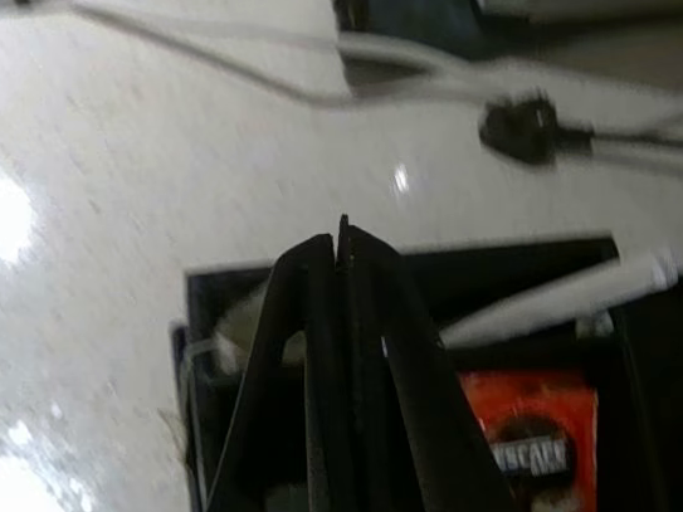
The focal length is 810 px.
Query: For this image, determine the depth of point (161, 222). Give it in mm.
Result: 382
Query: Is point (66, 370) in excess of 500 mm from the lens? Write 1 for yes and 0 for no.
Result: 0
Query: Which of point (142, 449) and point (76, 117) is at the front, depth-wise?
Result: point (142, 449)
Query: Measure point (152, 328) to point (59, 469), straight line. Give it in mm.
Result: 72
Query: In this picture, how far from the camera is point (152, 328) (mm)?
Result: 354
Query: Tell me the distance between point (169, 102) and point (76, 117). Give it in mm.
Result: 48
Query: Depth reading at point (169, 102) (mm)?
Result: 419
